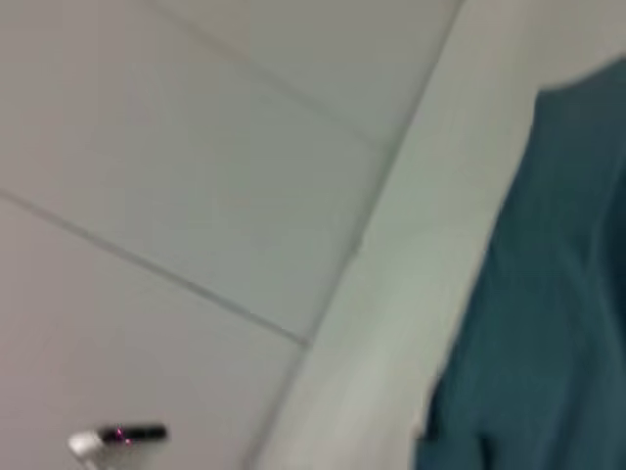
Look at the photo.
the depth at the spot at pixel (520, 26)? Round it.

87 centimeters, roughly.

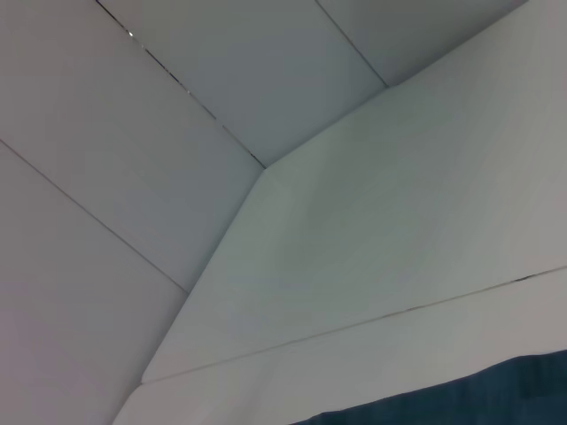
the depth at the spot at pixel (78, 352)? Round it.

86 centimeters, roughly.

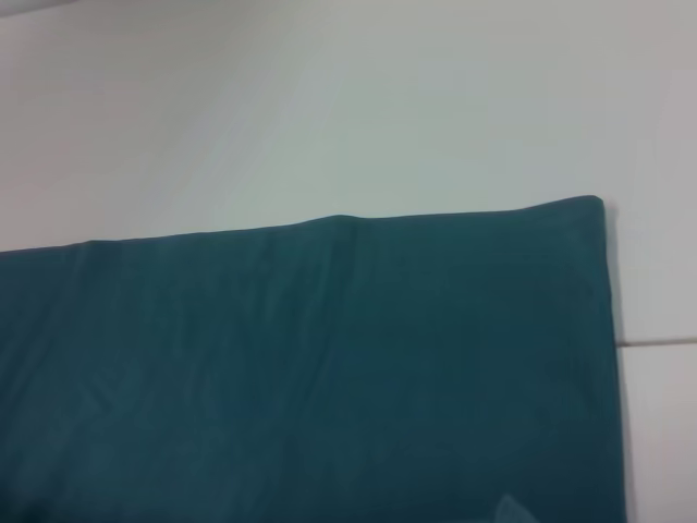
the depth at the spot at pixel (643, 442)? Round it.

29 centimeters, roughly.

